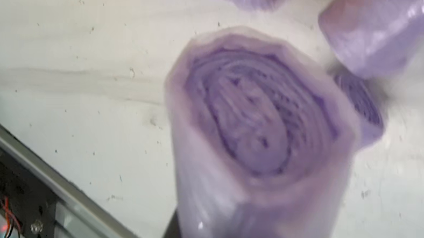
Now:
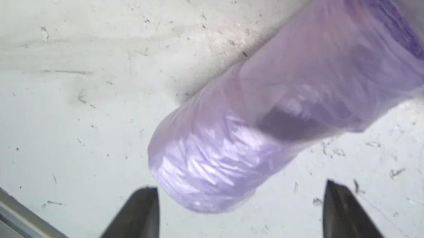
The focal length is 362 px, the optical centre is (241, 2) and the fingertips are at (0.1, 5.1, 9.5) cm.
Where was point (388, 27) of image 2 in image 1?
[358, 104]
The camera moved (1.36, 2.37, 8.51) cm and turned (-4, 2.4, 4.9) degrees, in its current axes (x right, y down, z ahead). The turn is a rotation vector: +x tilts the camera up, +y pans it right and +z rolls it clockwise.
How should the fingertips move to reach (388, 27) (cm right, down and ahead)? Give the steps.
In image 1: (358, 104)
Lens distortion: small
Without the rotation = (358, 104) rotated by (4, -2.4, -4.9) degrees = (347, 67)
Disparity in x = 347 - 388 = -41 px
Pixels from centre = 347 - 241 = 106 px
Depth = (focal length * move right - pixels from centre * move ahead) / disparity = (362 * 1.36 - 106 * 8.51) / (-41) = (492.32 - 902.06) / (-41) = -409.74 / (-41) = 10.0 cm
Right of the camera = (x - centre x) * depth / focal length = (388 - 241) * 10.0 / 362 = 4.1 cm
Down from the camera = (y - centre y) * depth / focal length = (27 - 2) * 10.0 / 362 = 0.7 cm
Offset = (right, down, depth) - fingertips = (4.1, 0.7, 10.0) - (0.1, 5.1, 9.5) = (4.0, -4.4, 0.5) cm
Between the fingers? no
